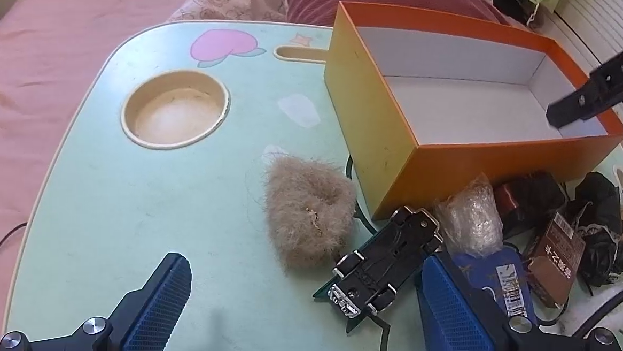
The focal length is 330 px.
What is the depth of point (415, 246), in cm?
15.9
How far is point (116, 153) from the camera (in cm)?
19.5
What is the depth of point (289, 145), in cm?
21.5
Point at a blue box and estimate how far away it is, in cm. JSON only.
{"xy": [498, 273], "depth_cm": 15.2}
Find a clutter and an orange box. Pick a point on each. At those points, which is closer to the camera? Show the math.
Clutter: pixel (311, 198), depth: about 15.9 cm
Orange box: pixel (438, 99), depth: about 26.2 cm
Depths: 15.9 < 26.2
Closer to the camera: clutter
